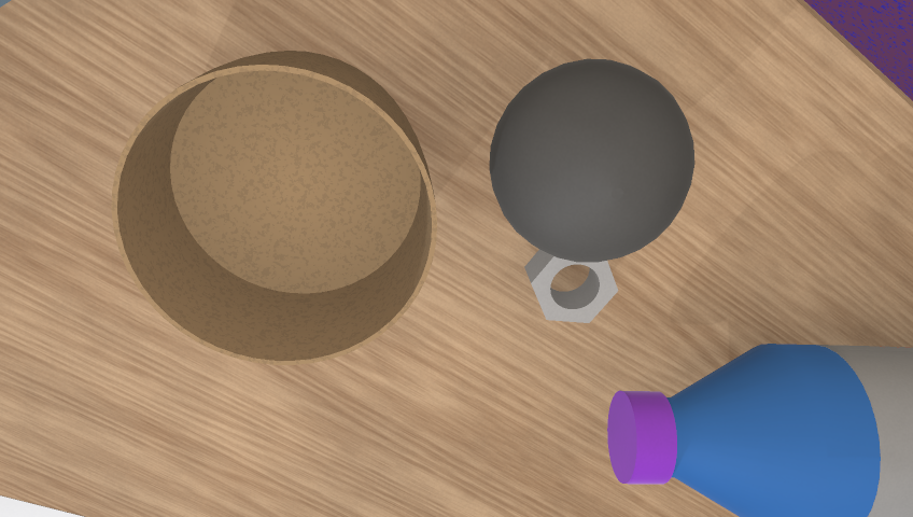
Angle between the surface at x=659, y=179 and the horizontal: 23 deg
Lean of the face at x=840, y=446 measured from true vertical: 58 deg
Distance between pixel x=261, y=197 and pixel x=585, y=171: 0.103 m
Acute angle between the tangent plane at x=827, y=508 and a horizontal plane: 3 deg
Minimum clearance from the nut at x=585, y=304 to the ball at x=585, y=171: 0.008 m
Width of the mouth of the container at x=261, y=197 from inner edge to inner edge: 0.079 m
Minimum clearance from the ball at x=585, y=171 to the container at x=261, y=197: 0.017 m
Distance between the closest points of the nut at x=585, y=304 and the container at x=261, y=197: 0.041 m
